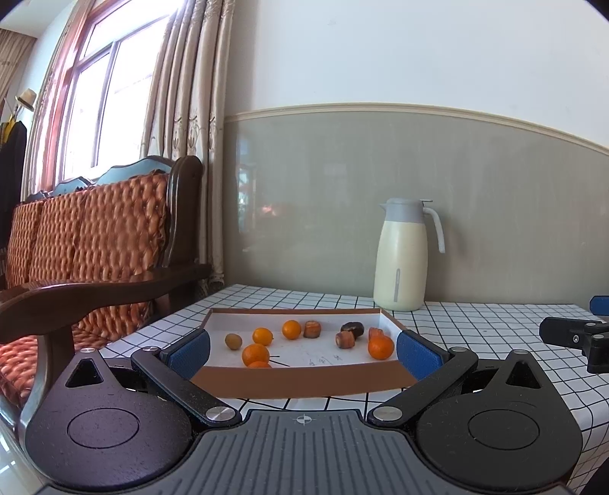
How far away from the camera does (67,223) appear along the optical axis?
2.940ft

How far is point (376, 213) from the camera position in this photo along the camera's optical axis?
801 mm

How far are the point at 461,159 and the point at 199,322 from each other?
81.8cm

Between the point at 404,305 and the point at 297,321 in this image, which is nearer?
the point at 297,321

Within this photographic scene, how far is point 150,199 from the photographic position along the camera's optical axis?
0.768 m

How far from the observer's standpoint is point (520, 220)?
0.683 m

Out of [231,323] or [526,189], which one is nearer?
[231,323]

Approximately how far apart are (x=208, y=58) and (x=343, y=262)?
2.819 feet

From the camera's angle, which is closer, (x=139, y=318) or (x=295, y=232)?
(x=139, y=318)

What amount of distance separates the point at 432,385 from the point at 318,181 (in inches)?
31.91

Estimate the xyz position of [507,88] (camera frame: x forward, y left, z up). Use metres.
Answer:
(0.633, -0.674, 0.582)

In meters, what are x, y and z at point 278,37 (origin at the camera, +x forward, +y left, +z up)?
(0.805, 0.095, 0.828)

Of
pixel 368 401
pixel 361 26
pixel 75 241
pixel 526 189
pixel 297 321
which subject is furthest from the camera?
pixel 75 241

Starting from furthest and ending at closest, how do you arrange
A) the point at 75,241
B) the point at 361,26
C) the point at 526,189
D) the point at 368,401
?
the point at 75,241
the point at 361,26
the point at 526,189
the point at 368,401

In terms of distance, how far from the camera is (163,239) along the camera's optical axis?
2.481 feet

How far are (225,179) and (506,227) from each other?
0.914 m

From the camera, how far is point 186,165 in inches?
30.31

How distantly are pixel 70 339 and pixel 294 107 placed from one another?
867 mm

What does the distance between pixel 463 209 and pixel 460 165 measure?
13.0 centimetres

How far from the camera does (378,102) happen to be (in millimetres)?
760

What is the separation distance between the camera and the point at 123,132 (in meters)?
1.136

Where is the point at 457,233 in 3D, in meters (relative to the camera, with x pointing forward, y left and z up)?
(0.745, -0.445, 0.087)

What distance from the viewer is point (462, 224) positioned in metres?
0.738
